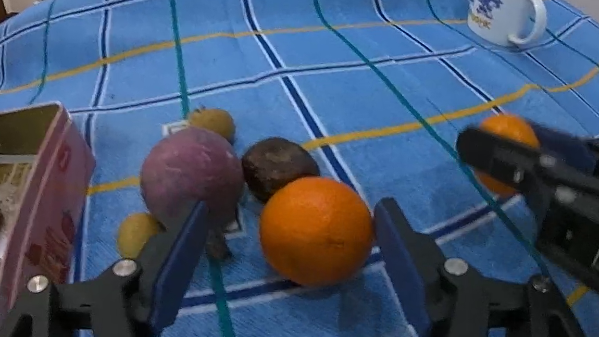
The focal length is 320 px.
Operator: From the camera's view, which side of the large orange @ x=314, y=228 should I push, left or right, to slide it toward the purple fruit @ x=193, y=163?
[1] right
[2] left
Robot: 1
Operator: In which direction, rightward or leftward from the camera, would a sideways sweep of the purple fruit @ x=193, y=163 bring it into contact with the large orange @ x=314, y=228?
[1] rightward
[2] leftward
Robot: 1
